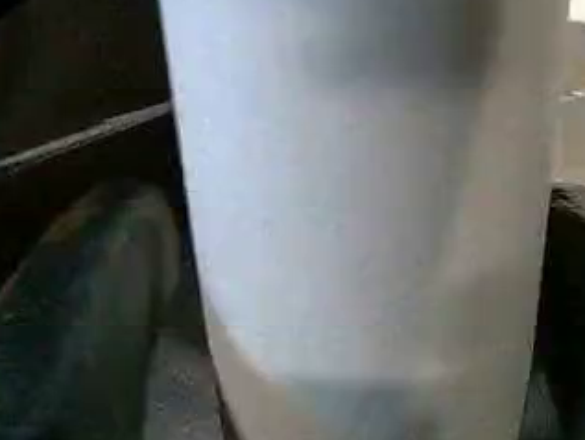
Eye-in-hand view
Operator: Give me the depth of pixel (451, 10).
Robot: 61 millimeters.
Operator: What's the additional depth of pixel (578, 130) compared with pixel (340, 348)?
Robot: 141 millimeters.
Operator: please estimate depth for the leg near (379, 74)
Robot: 63 millimeters.
